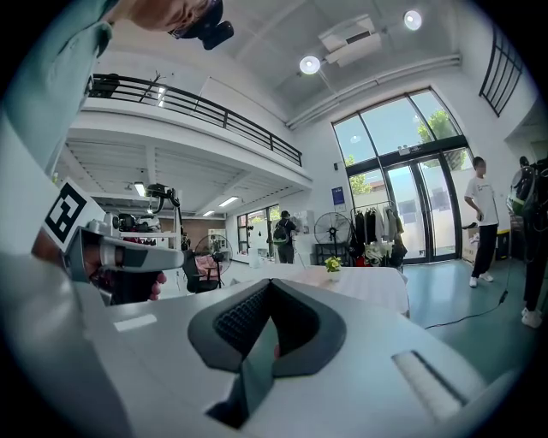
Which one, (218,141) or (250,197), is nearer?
(218,141)

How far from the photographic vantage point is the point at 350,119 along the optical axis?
3020 mm

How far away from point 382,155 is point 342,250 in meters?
2.63

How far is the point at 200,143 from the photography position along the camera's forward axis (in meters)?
1.59

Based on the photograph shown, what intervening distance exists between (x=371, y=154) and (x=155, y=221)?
465.3cm

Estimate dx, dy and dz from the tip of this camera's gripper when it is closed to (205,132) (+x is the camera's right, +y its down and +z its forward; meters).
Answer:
(-1.013, -1.320, 1.482)

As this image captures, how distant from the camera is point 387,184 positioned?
2.48m

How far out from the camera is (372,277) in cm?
67.0

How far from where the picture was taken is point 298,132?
160.73 inches

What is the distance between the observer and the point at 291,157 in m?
3.61

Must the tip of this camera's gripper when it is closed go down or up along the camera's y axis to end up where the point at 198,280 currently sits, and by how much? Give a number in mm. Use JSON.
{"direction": "down", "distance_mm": 1191}

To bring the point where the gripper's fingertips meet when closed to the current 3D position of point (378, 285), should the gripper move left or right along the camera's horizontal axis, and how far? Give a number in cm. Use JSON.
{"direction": "right", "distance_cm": 58.4}

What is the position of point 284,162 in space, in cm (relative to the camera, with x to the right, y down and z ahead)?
(24.0, -124.2, 278.4)

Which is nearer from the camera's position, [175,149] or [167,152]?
[175,149]

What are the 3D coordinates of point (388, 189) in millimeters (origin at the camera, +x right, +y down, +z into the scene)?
(2746, -656, 2461)

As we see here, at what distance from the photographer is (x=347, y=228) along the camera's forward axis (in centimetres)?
294.0

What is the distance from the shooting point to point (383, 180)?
8.369 ft

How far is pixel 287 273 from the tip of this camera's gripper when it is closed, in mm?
1047

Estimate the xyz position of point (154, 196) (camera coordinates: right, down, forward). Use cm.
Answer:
(-144.3, -24.6, 121.3)

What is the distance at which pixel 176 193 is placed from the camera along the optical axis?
4.693ft

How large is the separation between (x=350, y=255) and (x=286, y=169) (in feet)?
8.20

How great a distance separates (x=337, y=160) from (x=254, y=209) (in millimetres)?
3747

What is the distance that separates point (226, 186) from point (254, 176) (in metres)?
0.88

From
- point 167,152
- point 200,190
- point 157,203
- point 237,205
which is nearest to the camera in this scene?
point 157,203

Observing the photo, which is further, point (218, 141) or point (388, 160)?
point (388, 160)

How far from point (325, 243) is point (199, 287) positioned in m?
3.01

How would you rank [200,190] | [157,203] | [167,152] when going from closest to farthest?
[157,203] < [167,152] < [200,190]
